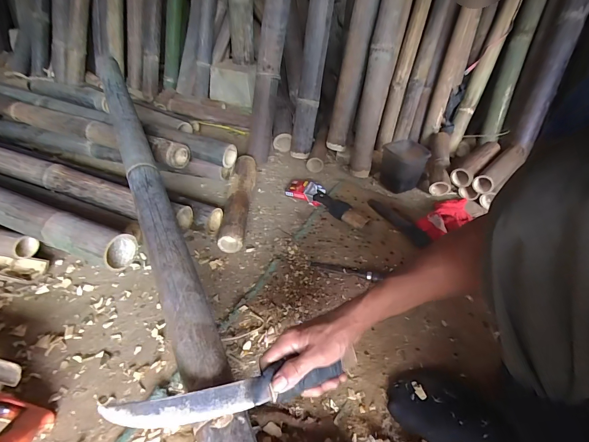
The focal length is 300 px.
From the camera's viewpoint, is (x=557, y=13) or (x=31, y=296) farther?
(x=557, y=13)

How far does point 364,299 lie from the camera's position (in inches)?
15.80

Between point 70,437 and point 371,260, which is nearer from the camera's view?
point 70,437

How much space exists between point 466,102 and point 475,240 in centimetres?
82.2

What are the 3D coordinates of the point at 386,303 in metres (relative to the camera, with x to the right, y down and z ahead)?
(0.121, 0.108, 0.399)

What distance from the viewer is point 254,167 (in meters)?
0.92

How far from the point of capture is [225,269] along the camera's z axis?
0.67 m

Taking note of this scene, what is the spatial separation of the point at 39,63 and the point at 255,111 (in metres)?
1.22

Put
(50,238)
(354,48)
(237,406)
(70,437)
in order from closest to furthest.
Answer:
(237,406) → (70,437) → (50,238) → (354,48)

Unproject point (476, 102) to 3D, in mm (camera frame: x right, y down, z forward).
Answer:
(609, -397, 1018)

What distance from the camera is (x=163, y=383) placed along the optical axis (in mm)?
485

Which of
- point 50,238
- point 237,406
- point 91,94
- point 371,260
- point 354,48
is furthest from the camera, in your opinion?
point 91,94

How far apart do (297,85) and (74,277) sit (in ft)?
2.96

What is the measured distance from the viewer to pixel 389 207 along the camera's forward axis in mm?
855

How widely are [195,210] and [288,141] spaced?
1.489 ft

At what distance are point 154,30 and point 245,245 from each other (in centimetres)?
111.9

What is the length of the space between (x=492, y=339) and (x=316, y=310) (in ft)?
1.12

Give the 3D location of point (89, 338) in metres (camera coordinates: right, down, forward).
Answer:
(-0.364, 0.208, 0.540)

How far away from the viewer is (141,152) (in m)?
0.67

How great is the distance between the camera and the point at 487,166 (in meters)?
0.89

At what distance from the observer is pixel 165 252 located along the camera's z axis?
50.5 centimetres

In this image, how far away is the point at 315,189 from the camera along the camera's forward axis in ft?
2.80
